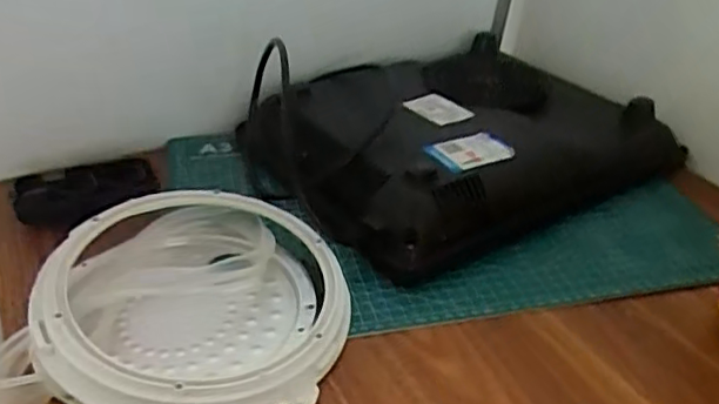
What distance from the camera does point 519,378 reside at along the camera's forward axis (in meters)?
0.431

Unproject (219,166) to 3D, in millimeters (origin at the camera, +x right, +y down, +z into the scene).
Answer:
(-135, -34, 679)

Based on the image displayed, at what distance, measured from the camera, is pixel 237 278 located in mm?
480

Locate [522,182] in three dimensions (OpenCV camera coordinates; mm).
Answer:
(130, -16, 566)

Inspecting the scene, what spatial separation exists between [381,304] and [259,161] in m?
0.216

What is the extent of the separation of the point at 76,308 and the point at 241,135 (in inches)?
9.86

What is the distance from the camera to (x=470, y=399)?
0.422m

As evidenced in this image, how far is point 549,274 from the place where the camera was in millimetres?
539

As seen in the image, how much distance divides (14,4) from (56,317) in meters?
0.198

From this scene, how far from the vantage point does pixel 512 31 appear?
2.703 ft

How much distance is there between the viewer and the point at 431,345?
0.456 meters

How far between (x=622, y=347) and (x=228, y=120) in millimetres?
422

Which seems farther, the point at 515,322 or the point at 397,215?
the point at 397,215

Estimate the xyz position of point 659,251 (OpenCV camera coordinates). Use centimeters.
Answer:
(24.2, 4.0, 56.9)

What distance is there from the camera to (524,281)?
1.746 ft

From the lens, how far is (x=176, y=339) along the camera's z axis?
458 millimetres

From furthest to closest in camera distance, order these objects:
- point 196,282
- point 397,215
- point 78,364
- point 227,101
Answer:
point 227,101 > point 397,215 > point 196,282 > point 78,364

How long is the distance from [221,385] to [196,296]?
80mm

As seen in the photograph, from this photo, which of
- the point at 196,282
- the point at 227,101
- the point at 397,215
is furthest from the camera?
the point at 227,101

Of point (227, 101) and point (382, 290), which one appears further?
point (227, 101)

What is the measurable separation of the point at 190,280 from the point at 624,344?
0.953ft

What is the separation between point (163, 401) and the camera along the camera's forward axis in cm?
39.2
